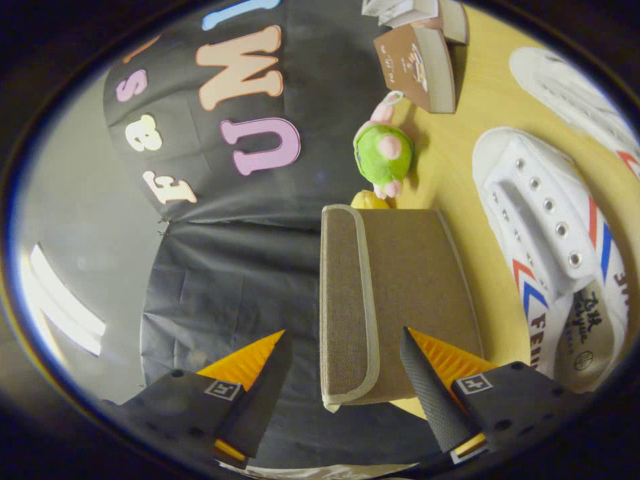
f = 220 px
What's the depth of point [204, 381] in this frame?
6.6cm.

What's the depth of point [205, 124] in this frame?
70.5cm.

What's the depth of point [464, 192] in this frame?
22.8cm.

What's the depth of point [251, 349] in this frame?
11.1cm.

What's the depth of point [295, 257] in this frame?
104.6cm.

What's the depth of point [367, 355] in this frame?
16.2cm.

